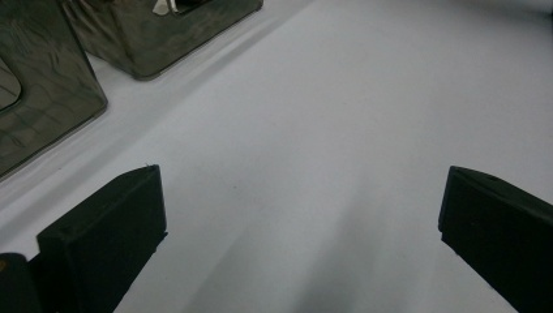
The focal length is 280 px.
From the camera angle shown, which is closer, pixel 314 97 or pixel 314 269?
pixel 314 269

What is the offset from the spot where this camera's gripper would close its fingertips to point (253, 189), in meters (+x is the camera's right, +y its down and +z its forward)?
(-0.022, 0.010, 0.036)

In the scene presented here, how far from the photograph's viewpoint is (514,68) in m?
0.245

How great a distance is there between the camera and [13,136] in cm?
13.4

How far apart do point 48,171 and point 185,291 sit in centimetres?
9.7

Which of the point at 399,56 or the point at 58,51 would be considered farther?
the point at 399,56

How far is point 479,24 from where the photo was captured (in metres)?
0.293

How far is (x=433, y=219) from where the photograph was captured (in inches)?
5.83

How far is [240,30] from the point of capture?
0.794 ft

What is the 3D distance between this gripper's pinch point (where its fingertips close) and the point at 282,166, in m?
0.047

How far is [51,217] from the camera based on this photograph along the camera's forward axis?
5.13 inches

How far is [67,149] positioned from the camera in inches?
6.05

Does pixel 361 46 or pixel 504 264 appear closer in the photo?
pixel 504 264

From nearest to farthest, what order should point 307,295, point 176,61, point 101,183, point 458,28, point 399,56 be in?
point 307,295, point 101,183, point 176,61, point 399,56, point 458,28

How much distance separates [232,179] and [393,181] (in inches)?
3.55

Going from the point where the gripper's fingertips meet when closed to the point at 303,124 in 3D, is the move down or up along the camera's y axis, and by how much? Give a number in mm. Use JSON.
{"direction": "up", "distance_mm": 28}

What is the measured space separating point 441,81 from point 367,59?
0.200 ft

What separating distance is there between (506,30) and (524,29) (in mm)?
25

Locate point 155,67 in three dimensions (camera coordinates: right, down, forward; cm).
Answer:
(-8.2, -6.0, 19.1)

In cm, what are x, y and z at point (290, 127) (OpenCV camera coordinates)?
(0.9, -1.9, 17.9)

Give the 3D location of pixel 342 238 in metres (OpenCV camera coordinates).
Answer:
(0.032, 0.040, 0.137)

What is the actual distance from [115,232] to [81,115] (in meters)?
0.128

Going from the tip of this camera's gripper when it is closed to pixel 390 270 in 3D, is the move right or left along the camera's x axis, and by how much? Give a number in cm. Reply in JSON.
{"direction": "right", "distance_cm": 4.3}

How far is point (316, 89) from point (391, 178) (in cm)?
8.3

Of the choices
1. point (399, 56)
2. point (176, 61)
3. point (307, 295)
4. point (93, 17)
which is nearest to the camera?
point (307, 295)

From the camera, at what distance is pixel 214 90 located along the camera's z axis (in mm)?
193

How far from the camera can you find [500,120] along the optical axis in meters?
0.202
